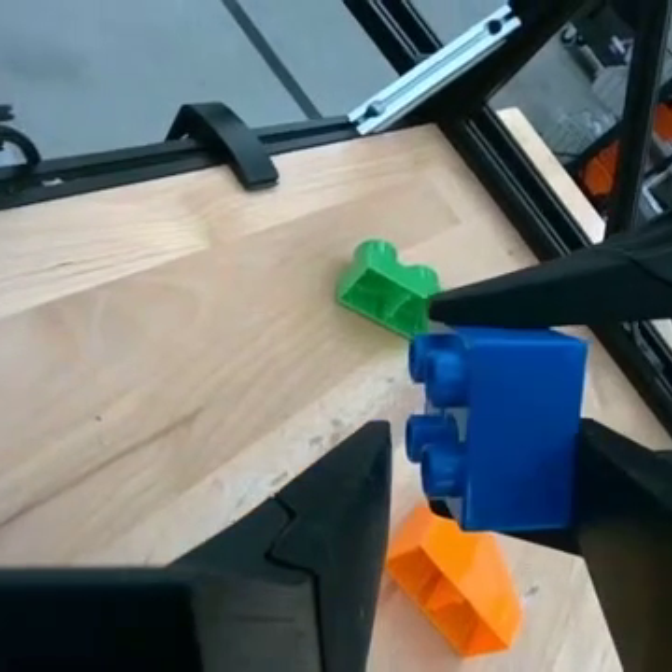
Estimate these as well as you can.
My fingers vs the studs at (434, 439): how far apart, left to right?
8 mm to the left
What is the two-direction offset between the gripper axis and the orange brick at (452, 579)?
4 mm to the right; 135 mm down
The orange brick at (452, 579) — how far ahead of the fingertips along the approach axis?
Approximately 114 mm
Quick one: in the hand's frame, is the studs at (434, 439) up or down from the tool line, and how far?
2 mm up
